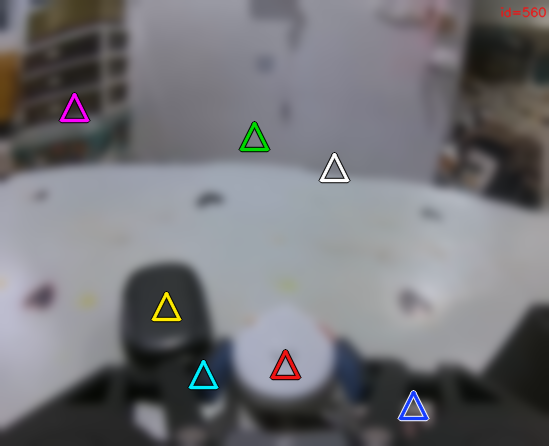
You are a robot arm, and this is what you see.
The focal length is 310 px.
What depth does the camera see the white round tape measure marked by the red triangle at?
around 13.5 cm
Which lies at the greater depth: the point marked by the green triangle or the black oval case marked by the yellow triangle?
the point marked by the green triangle
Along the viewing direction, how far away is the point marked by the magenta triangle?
around 75.1 cm
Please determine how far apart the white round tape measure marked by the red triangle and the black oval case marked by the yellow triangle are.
around 7.0 cm
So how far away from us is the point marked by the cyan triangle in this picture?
around 9.7 cm
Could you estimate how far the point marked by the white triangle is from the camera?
around 108.1 cm
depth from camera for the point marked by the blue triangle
around 13.8 cm
